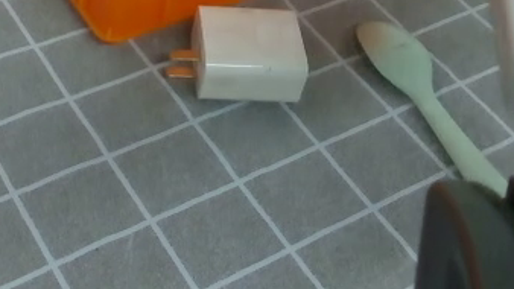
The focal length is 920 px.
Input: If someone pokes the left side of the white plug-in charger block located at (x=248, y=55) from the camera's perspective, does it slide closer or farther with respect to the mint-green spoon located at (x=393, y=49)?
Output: closer
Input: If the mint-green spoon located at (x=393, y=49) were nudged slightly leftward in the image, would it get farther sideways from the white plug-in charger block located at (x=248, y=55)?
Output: no
